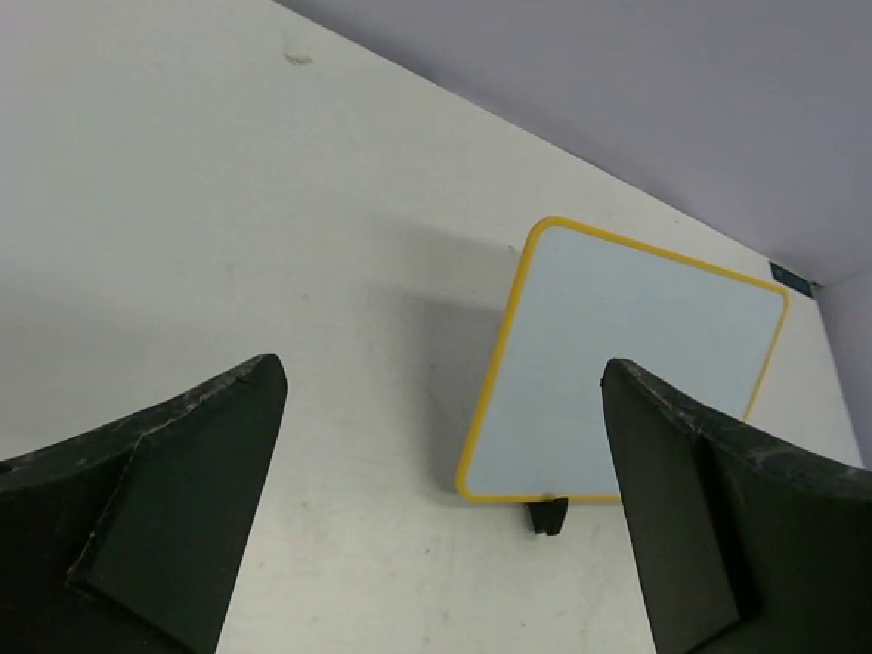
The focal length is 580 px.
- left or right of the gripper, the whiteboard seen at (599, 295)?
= right
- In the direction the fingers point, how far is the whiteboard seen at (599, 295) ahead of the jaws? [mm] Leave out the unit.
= 190
